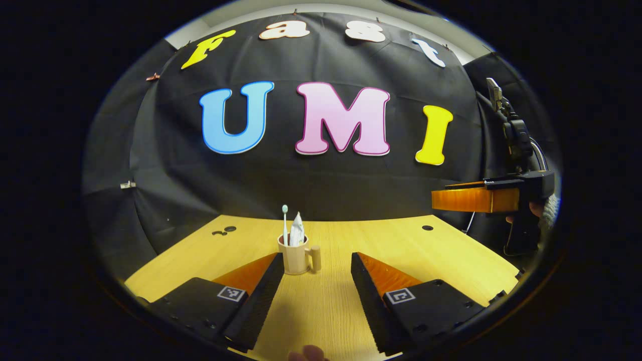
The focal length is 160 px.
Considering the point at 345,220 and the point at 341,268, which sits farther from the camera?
the point at 345,220

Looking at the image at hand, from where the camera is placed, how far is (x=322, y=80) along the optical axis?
0.48 metres

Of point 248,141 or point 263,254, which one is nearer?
point 263,254

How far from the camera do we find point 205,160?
556mm

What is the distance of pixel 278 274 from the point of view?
0.392 feet

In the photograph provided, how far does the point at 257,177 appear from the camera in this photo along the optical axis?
1.967ft

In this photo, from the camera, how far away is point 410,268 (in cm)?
33.9

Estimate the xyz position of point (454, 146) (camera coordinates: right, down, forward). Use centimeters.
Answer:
(63.6, -20.5, 54.3)

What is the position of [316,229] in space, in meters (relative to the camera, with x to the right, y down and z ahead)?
(-0.015, 0.205, 0.619)

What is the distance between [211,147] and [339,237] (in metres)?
0.64

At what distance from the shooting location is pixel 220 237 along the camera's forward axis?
49.6 centimetres

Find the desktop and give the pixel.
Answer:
(321, 311)

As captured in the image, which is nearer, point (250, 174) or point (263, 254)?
point (263, 254)

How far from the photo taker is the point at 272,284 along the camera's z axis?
0.320 ft

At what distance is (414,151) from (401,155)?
6.5 centimetres

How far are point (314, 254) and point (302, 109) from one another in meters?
0.52

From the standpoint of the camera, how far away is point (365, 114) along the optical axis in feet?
1.72

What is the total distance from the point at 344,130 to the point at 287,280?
566 mm
